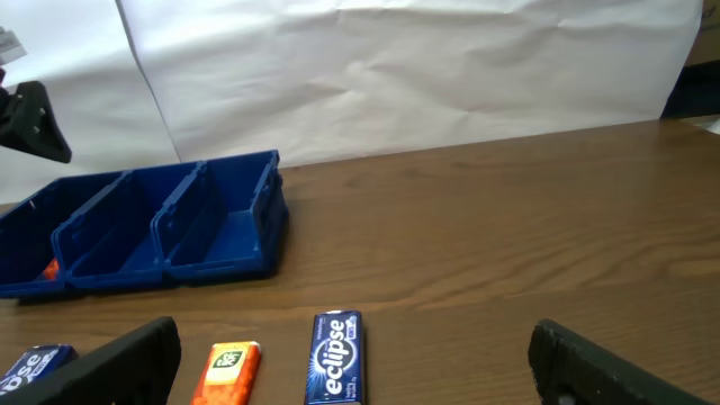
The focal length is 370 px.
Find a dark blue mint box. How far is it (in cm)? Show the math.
Location: (335, 370)
Edges: (309, 357), (363, 357)
Size in pixels = 363 - 309 = 54 px
Actual size ≈ 3.9 cm
Distance = focal length · actual size / size in pixels = 370 · 3.9 / 54 = 26.7 cm
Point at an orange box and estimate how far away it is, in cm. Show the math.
Location: (223, 388)
Edges: (206, 368), (254, 382)
Size in pixels = √((254 - 206)² + (382 - 368)²) = 50 px
Actual size ≈ 3.9 cm
Distance = focal length · actual size / size in pixels = 370 · 3.9 / 50 = 28.9 cm
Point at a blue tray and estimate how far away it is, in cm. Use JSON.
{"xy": [151, 226], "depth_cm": 34.9}
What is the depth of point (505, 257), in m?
0.369
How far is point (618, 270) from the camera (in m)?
0.334
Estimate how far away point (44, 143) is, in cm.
34.2
